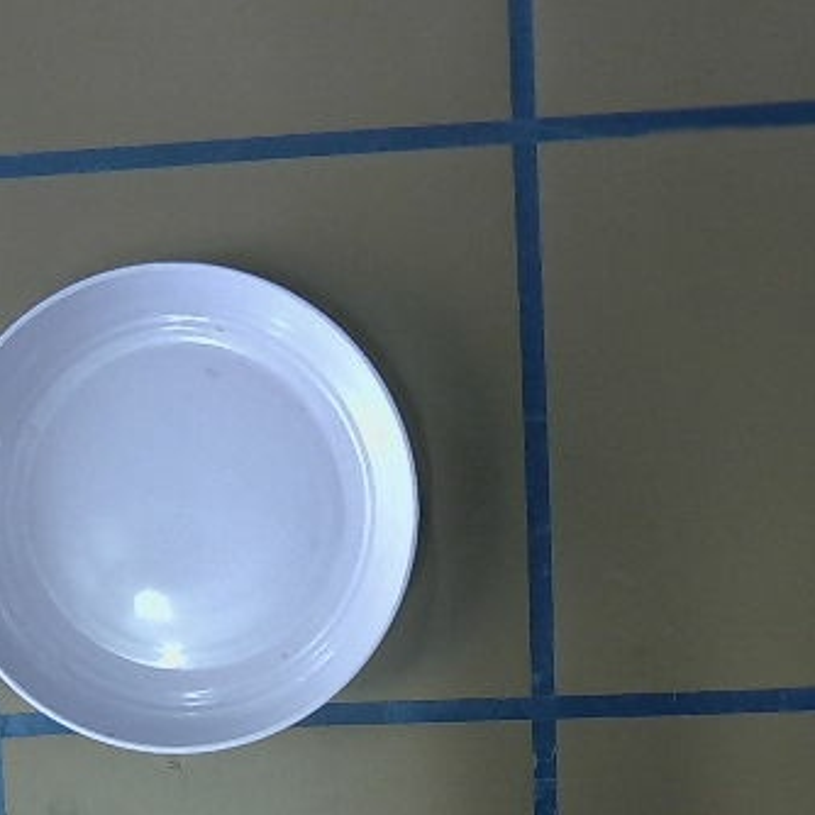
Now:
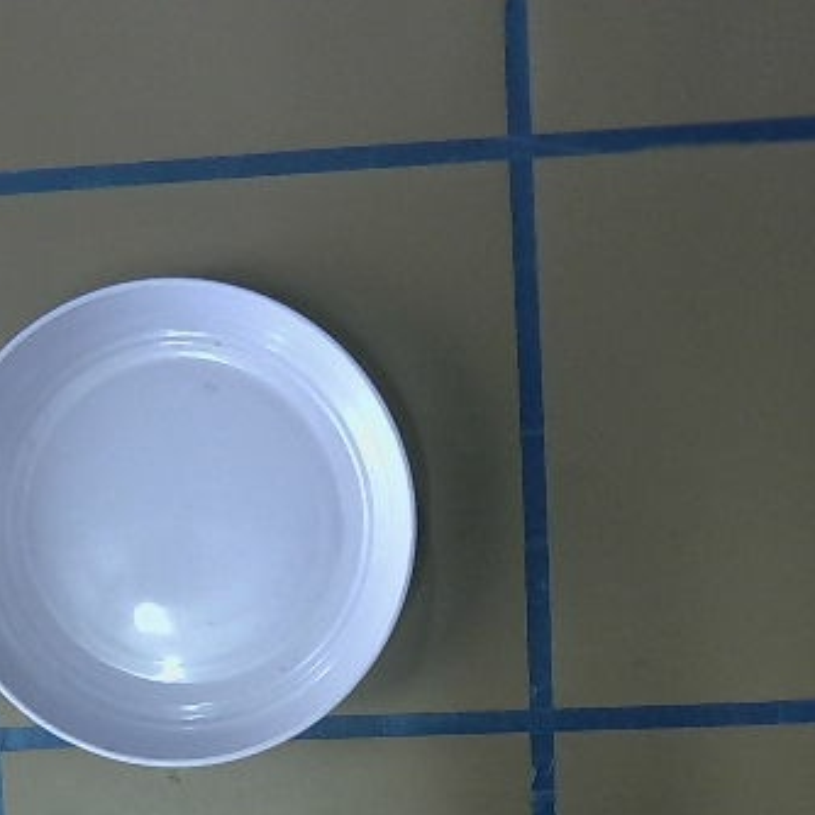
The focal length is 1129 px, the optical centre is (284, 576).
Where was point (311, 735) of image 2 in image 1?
[311, 722]
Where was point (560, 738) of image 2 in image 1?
[561, 725]
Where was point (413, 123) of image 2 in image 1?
[416, 106]
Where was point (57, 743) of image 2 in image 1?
[58, 729]
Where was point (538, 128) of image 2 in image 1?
[541, 111]
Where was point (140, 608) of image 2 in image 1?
[141, 595]
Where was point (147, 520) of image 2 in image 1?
[148, 506]
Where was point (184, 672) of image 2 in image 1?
[185, 658]
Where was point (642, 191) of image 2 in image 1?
[647, 176]
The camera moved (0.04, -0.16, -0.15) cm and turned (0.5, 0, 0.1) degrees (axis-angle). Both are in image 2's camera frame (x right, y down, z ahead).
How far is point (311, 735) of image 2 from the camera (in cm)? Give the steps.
Same point in image 1: (311, 722)
Lens distortion: small
Corrected for the turn = (311, 722) rotated by (-0.5, 0, -0.1) degrees = (311, 732)
Disparity in y = 732 − 735 = -3 px, too small to triangulate
Estimated depth ≈ 48.5 cm
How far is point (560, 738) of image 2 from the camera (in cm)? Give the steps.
Same point in image 1: (561, 725)
Lens distortion: small
Corrected for the turn = (561, 725) rotated by (-0.5, 0, -0.1) degrees = (562, 735)
Disparity in y = 735 − 738 = -3 px, too small to triangulate
Estimated depth ≈ 47.8 cm
